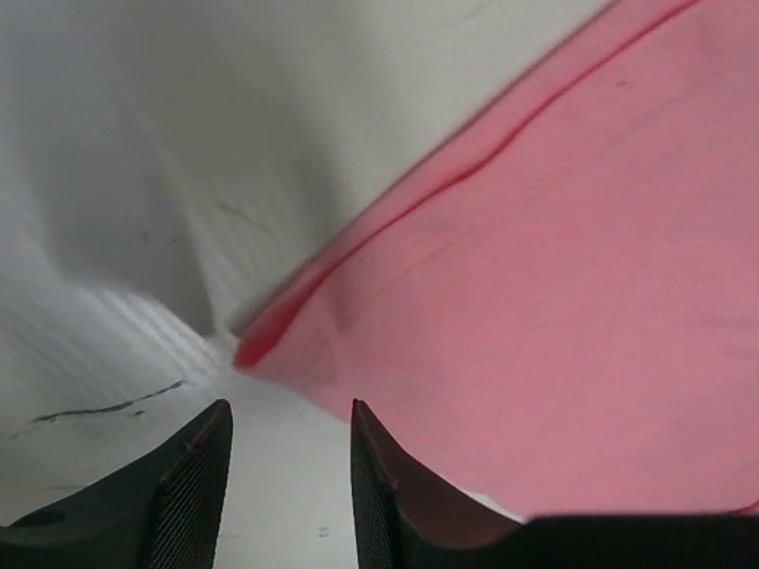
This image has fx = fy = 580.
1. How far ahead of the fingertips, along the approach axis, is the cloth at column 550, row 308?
Around 4.4 centimetres.
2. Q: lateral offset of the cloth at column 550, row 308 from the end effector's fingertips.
8.2 centimetres to the right.
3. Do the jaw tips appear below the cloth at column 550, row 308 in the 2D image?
Yes.
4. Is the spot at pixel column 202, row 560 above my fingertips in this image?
No.
